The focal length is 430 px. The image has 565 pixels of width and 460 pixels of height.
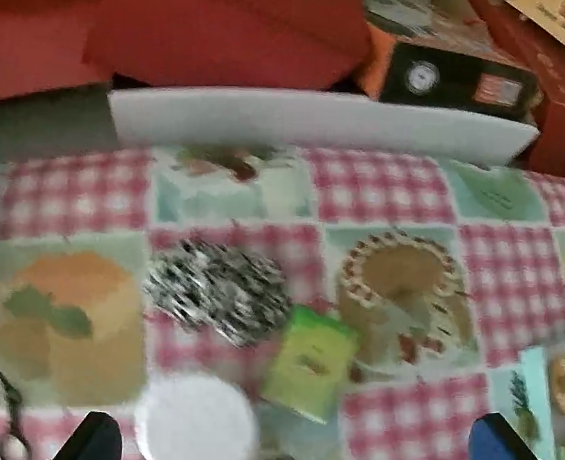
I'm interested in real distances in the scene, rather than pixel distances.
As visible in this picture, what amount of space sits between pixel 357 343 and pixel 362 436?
0.216 feet

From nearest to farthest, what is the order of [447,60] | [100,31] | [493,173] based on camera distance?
[100,31], [447,60], [493,173]

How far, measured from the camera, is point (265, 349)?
271 mm

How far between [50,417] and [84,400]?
2.7cm

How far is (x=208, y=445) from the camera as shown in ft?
0.500

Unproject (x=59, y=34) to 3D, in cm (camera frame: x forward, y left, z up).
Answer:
(29.1, 18.1, 16.9)

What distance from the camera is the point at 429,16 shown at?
1.305 feet

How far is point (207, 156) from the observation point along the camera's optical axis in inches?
12.86

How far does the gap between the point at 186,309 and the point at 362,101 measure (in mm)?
218

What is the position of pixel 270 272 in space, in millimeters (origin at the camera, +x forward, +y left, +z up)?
(268, 7, -27)

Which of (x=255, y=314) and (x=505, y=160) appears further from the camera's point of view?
(x=505, y=160)

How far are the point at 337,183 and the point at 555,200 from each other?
249mm

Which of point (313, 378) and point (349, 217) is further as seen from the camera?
point (349, 217)

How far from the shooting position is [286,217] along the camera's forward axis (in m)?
0.311

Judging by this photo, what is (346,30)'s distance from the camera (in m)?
0.305

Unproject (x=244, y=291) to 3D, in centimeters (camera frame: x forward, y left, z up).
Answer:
(25.1, 2.3, -3.6)

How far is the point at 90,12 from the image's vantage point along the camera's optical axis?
29.0 cm

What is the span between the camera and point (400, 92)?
0.332 m

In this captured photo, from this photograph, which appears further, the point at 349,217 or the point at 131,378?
the point at 349,217

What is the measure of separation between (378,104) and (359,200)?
0.087 metres

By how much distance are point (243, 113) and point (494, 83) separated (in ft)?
0.757

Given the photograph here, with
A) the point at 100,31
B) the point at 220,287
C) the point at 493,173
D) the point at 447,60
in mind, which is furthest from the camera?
the point at 493,173

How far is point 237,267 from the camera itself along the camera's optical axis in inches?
10.26
